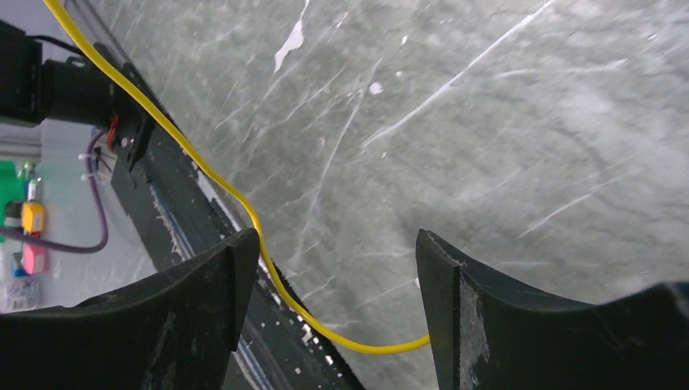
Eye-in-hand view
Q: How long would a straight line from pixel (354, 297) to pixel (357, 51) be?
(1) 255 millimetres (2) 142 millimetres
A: 2
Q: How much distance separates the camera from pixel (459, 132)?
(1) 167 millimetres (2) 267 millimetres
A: 1
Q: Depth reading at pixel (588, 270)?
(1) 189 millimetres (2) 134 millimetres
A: 2
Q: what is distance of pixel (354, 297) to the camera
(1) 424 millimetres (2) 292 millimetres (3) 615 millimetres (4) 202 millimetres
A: 4
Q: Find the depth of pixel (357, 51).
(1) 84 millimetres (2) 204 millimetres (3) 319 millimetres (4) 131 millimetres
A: 2
